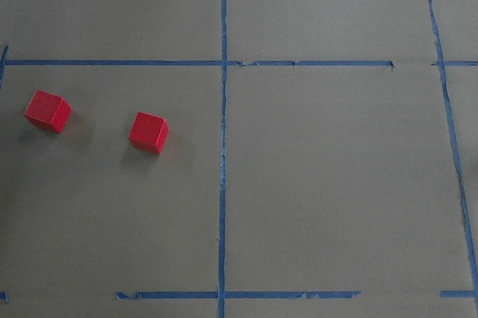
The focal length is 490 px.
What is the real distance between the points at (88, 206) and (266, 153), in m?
0.307
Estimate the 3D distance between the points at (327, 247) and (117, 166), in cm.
37.0
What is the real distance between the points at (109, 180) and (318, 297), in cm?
38.6
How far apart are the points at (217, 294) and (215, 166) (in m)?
0.205
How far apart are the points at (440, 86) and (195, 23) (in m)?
0.463
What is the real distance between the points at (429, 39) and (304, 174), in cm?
36.2
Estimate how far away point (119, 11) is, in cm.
93.3
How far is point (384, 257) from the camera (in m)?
0.780
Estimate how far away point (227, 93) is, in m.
0.874
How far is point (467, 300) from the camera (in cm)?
75.6
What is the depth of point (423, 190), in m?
0.818
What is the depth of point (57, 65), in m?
0.893
